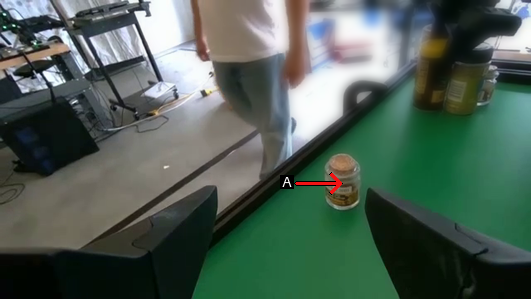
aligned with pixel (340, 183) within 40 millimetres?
no
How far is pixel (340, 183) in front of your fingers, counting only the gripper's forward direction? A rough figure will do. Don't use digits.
one hundred seventy-five millimetres
